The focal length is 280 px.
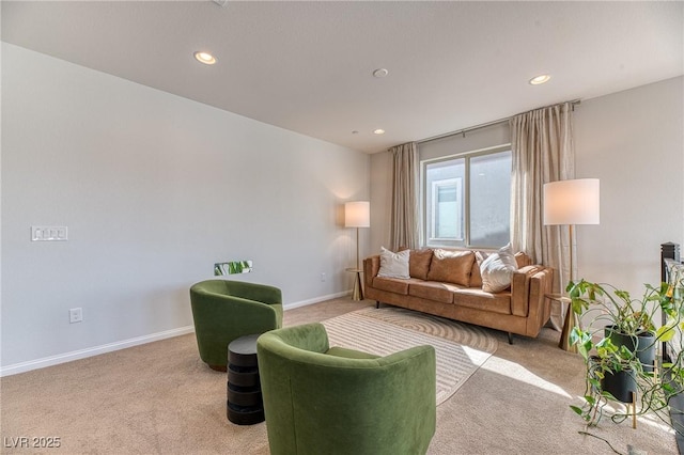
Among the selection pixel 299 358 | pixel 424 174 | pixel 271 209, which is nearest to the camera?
pixel 299 358

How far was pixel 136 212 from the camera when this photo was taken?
276 cm

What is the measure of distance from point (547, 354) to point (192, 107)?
14.5 feet

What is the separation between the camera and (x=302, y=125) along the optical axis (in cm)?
380

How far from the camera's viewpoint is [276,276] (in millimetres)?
3869

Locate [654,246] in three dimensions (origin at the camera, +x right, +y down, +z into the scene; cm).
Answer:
(302, 18, 268)

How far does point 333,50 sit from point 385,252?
2.71 meters

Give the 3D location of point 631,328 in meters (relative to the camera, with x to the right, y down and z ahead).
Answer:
(1.68, 0.59, 1.61)

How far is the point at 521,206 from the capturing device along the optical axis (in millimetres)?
3457

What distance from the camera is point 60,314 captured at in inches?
93.5

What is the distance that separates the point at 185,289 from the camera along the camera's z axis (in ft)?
10.0

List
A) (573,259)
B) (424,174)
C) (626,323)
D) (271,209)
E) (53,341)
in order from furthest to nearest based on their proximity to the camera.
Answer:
(424,174) > (271,209) > (573,259) > (53,341) > (626,323)

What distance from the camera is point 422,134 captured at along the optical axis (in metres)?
4.17

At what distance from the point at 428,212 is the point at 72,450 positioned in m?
4.50

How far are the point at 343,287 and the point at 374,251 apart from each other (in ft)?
3.12

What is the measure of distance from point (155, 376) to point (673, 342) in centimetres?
402

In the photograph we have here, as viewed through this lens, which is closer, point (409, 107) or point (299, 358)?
point (299, 358)

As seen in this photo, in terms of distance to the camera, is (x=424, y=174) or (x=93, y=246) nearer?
(x=93, y=246)

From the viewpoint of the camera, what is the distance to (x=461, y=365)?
2.36 m

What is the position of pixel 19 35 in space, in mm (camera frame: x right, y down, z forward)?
(-2415, -1438, 2078)

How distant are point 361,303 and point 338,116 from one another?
8.96ft

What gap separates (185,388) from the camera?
6.58ft

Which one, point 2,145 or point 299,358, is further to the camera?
point 2,145
